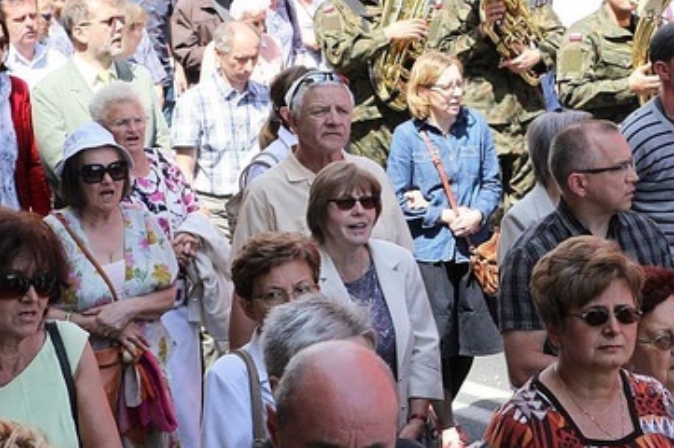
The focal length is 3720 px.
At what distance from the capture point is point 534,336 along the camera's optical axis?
1057cm

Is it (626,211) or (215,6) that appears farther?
(215,6)

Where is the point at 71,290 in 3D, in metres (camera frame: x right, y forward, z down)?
(-0.80, 11.29, 0.20)

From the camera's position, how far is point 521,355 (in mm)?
10569

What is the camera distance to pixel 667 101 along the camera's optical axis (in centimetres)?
1396

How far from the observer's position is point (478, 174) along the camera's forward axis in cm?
1548

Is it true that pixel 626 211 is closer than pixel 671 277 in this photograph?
No

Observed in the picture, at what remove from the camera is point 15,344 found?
9411mm

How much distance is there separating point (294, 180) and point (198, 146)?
4440 millimetres

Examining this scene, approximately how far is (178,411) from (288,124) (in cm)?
239

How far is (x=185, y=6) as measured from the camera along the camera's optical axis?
22.8m

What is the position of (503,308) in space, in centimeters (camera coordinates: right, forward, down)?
(48, 1071, 24)

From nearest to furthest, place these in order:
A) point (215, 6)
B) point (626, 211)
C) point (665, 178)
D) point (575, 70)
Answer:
1. point (626, 211)
2. point (665, 178)
3. point (575, 70)
4. point (215, 6)

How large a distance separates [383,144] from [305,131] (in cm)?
480

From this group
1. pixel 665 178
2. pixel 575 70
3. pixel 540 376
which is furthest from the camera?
pixel 575 70

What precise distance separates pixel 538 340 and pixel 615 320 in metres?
2.08

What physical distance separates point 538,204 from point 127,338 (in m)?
1.66

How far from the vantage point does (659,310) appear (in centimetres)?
919

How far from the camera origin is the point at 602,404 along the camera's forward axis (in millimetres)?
8448

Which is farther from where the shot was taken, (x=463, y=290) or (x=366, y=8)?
(x=366, y=8)

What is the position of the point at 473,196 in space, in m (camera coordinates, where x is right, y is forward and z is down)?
(0.56, 15.37, -0.11)

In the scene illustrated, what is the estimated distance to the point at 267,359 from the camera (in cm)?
808

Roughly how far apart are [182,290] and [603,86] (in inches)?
224
